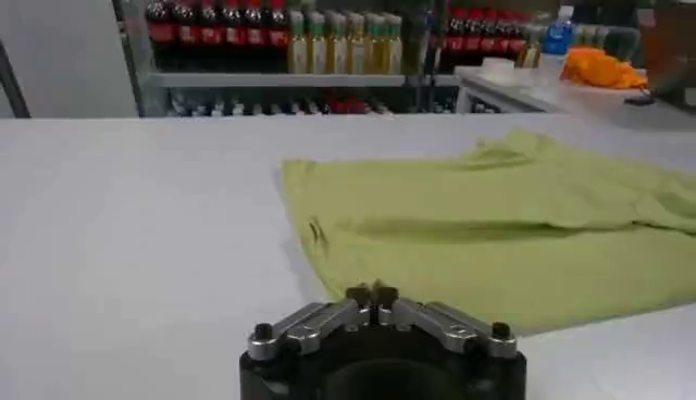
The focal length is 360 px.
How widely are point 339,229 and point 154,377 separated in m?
0.18

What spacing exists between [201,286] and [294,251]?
0.252 ft

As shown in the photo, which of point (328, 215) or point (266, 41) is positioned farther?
point (266, 41)

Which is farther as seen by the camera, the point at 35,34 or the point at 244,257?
the point at 35,34

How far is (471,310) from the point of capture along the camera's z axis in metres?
0.26

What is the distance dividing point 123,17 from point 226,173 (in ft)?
2.92

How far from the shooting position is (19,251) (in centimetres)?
28.2

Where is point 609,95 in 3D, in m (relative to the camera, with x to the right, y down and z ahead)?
(0.731, -0.308, 0.999)

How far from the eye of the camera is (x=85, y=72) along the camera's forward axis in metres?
1.58

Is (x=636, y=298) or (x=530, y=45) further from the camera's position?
(x=530, y=45)

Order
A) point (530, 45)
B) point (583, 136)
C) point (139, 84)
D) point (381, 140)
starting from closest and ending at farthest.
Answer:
point (381, 140) < point (583, 136) < point (139, 84) < point (530, 45)

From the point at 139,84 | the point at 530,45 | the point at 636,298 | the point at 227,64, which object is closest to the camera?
the point at 636,298

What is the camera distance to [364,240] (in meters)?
0.32

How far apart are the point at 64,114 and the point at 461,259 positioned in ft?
6.57

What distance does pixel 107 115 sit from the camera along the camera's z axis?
5.537 ft

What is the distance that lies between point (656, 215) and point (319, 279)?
1.241 ft

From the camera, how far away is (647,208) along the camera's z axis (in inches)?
15.82

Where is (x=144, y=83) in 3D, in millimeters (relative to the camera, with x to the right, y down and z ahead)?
(-642, -380, 1115)

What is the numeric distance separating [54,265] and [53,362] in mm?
98

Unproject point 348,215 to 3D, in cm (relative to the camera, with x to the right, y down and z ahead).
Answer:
(-0.1, 1.1, 35.0)

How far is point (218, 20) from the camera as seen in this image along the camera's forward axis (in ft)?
3.76

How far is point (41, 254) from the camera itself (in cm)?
27.9

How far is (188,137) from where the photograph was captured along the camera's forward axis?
51.5 centimetres
